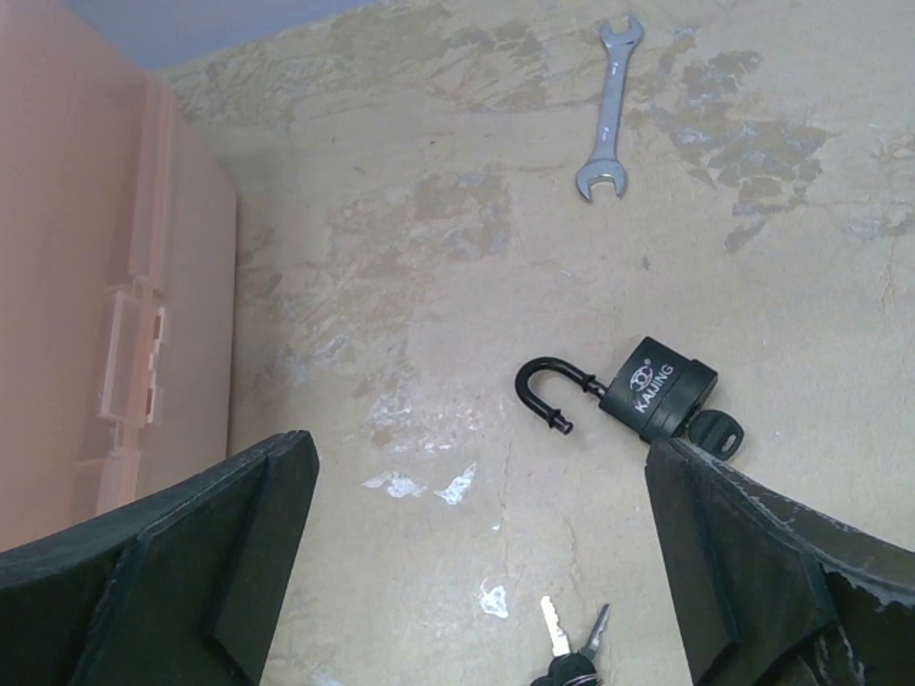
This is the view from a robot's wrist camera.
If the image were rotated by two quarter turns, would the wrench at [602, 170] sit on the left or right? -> left
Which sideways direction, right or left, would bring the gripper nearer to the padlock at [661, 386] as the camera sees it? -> right
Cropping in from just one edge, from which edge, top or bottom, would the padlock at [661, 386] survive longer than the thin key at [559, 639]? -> bottom
